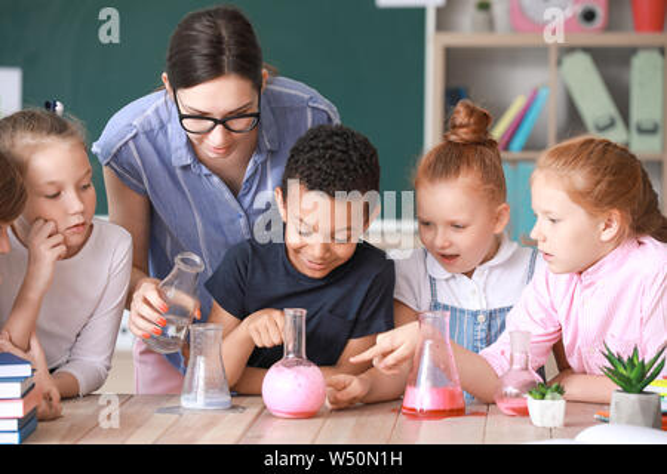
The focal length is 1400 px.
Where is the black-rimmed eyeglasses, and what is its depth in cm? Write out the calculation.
Pixel: (212, 122)
Opposite edges: (178, 120), (258, 122)
Size in pixels = sqrt((258 - 178)^2 + (122 - 120)^2) = 80 px
Physical size ≈ 13.8 cm
Depth = focal length * physical size / size in pixels = 1400 * 13.8 / 80 = 241.5 cm
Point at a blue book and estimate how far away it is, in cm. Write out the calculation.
Pixel: (528, 122)
Opposite edges: (513, 151), (546, 86)
Size in pixels = sqrt((546 - 513)^2 + (151 - 86)^2) = 73 px
Physical size ≈ 21.7 cm
Depth = focal length * physical size / size in pixels = 1400 * 21.7 / 73 = 416.2 cm
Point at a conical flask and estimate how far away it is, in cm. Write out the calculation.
Pixel: (433, 372)
Opposite edges: (433, 418), (435, 311)
Size in pixels = sqrt((435 - 433)^2 + (418 - 311)^2) = 107 px
Physical size ≈ 16.8 cm
Depth = focal length * physical size / size in pixels = 1400 * 16.8 / 107 = 219.8 cm
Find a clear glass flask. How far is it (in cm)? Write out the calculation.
Pixel: (294, 375)
Opposite edges: (294, 308), (294, 416)
Size in pixels = 416 - 308 = 108 px
Physical size ≈ 16.9 cm
Depth = focal length * physical size / size in pixels = 1400 * 16.9 / 108 = 219.1 cm
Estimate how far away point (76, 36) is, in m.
4.120
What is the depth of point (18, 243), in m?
2.382
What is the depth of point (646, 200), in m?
2.344
